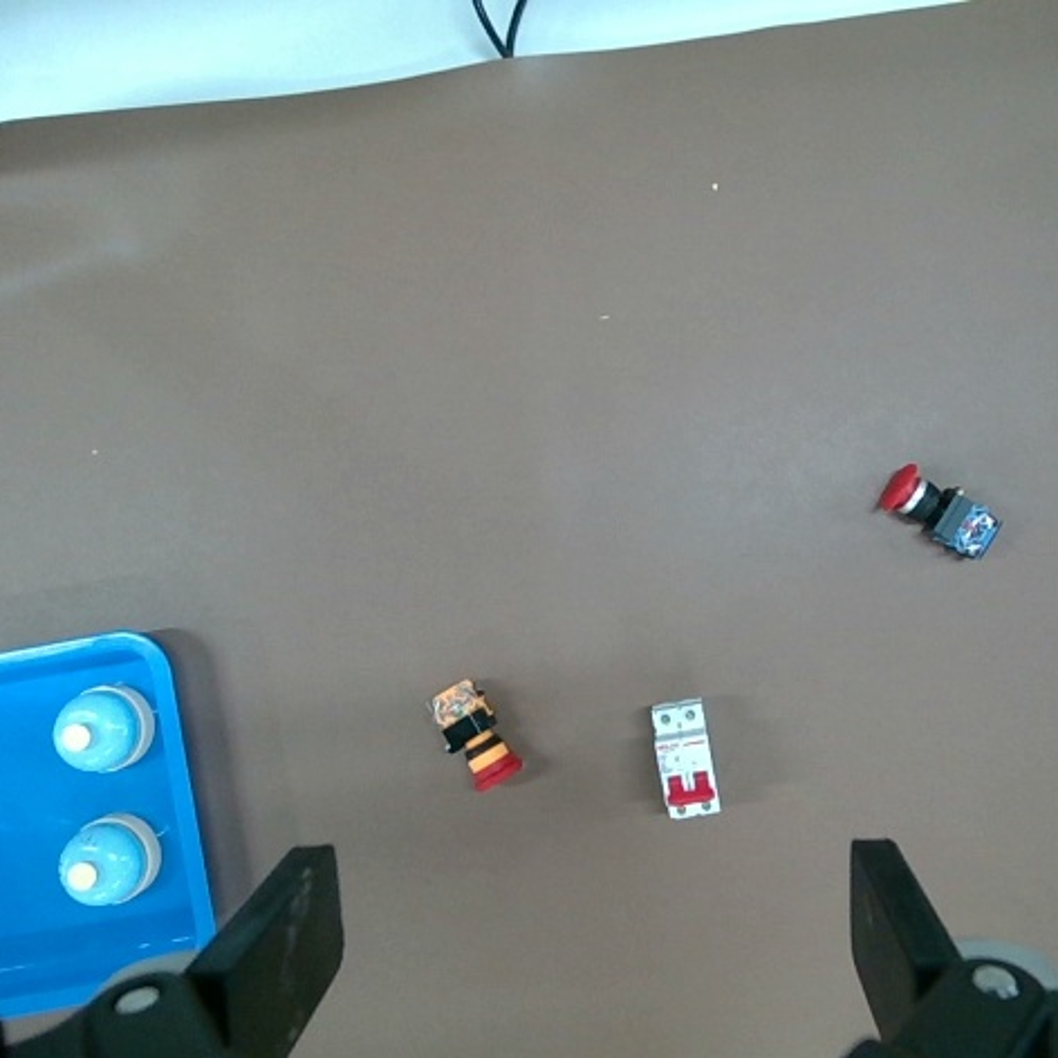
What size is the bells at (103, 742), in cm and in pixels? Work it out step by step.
True span ≈ 6.2 cm
Endpoints: (103, 687), (103, 772)
Apparent span = 772 - 687 = 85 px
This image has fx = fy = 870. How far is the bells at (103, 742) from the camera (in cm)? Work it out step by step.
Distance from the camera = focal length · true span / apparent span = 870 · 6.2 / 85 = 63.5 cm
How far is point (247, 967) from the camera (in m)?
0.115
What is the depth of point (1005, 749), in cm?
63.3
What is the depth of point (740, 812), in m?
0.641
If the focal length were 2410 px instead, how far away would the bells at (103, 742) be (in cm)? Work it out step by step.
Distance from the camera = focal length · true span / apparent span = 2410 · 6.2 / 85 = 175.8 cm
